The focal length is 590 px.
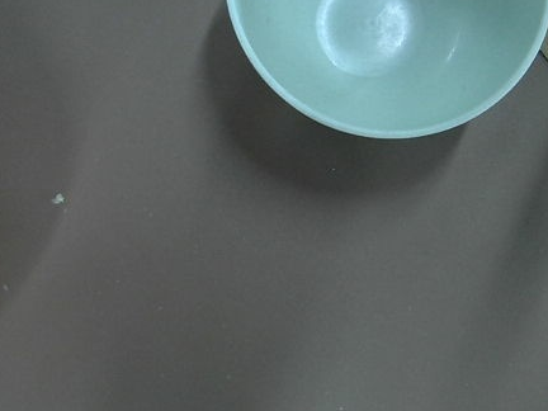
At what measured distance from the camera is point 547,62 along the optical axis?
0.289 m

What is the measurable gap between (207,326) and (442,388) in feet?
0.384

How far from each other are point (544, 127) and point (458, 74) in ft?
0.205

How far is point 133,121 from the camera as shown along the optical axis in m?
0.291

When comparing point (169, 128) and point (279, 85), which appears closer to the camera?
point (279, 85)

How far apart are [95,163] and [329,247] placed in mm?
121

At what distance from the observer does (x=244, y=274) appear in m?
0.286

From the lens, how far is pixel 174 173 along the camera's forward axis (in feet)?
0.949

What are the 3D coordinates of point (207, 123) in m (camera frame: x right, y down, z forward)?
(-0.033, -0.040, 0.290)

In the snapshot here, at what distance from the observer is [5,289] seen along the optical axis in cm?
28.8

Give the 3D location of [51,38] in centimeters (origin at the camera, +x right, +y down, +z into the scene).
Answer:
(-11.0, -8.3, 29.4)

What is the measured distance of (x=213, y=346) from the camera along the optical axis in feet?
0.934

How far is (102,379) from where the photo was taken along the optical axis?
28.5cm

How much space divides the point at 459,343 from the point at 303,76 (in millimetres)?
148

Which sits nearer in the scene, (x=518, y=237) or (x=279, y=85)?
(x=279, y=85)

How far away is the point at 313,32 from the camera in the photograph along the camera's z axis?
28.3 centimetres

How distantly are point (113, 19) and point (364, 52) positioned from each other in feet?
0.412

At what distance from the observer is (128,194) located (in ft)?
0.949

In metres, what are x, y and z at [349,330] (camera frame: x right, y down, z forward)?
(0.037, 0.061, 0.284)

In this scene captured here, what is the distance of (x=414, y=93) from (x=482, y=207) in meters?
0.068
